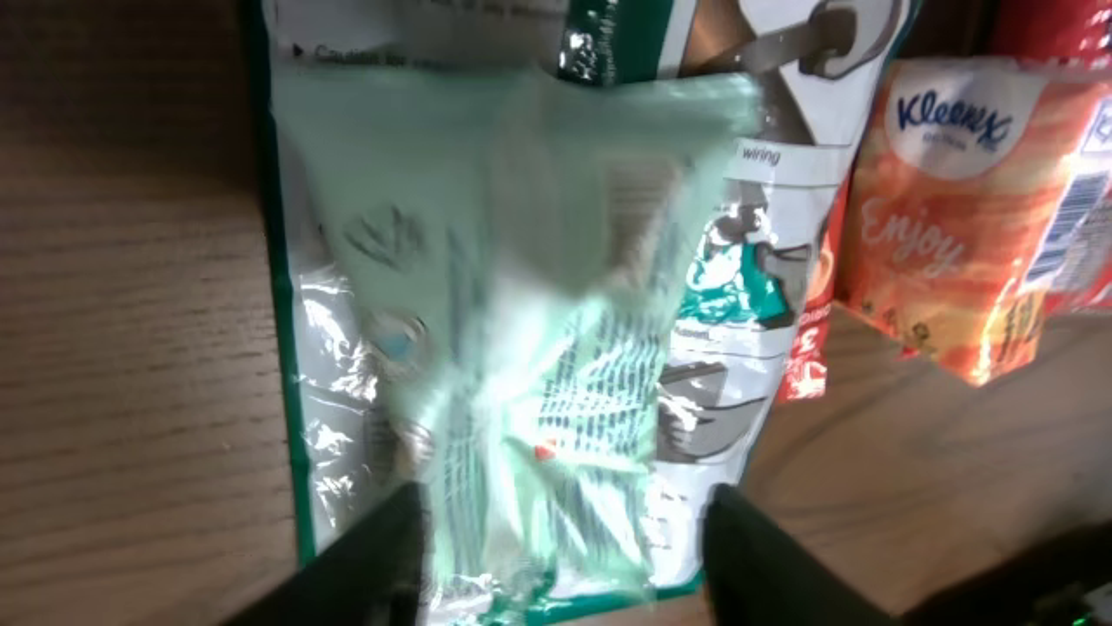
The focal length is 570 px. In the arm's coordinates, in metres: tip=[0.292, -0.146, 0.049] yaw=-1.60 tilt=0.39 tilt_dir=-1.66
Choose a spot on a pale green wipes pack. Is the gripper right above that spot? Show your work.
Pale green wipes pack: at (515, 190)
Spot straight below the gripper: (509, 425)
Gap right in the picture ≈ 0.004 m
Gap up in the picture ≈ 0.047 m
Picture right, in the arm's axes = (cos(yaw), sin(yaw)) = (cos(-1.60), sin(-1.60)) = (-0.029, -1.000)
Picture up, in the arm's axes = (-sin(yaw), cos(yaw)) = (1.000, -0.029)
Move = gap right × picture right + gap up × picture up = 0.004 × (-0.029, -1.000) + 0.047 × (1.000, -0.029) = (0.047, -0.005) m
Target = tip + move = (0.292, -0.146) + (0.047, -0.005) = (0.339, -0.151) m
Length of the move = √(0.047² + (-0.005)²) = 0.047 m
Lined up (within 0.02 m)? 0.047 ≥ 0.02, so no
